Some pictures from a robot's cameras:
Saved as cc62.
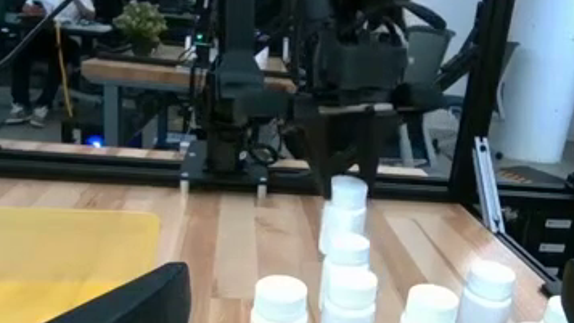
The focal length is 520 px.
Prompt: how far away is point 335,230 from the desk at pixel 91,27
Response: Somewhere around 354.4 cm.

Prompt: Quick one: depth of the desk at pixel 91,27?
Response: Its depth is about 361.9 cm.

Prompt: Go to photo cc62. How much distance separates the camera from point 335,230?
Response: Depth: 46.9 cm.

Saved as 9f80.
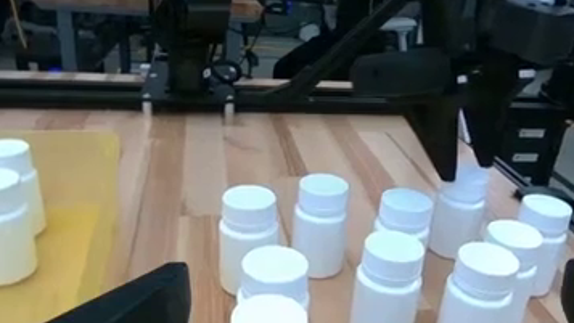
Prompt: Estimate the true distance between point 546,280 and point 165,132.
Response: roughly 46.7 cm

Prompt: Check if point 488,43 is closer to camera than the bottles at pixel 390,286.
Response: No.

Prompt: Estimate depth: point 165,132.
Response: Roughly 66.1 cm.

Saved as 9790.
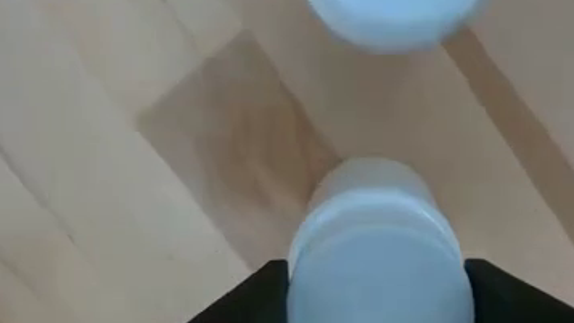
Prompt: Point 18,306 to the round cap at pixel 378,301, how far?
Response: Roughly 14.9 cm.

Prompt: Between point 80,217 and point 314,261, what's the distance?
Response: Straight line: 11.2 cm.

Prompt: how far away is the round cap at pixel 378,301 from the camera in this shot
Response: 9.3 cm or so.

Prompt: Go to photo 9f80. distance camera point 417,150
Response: Estimated at 64.9 cm.

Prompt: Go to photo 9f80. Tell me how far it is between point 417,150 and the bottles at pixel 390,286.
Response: Close to 38.1 cm.

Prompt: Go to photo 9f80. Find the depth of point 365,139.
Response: Somewhere near 67.6 cm.

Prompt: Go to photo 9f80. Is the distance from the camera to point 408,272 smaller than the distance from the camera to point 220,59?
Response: Yes.

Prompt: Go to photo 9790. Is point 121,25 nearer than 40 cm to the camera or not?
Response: Yes.

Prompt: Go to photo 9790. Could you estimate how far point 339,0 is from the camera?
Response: 8.7 cm from the camera.

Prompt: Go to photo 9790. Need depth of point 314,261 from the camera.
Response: The camera is 9.4 cm from point 314,261.

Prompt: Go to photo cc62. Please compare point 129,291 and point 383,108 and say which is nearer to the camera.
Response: Point 129,291 is in front.

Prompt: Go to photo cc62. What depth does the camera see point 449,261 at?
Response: Depth: 58.6 cm.

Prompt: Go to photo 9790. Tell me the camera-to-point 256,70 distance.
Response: It's roughly 16.2 cm from the lens.

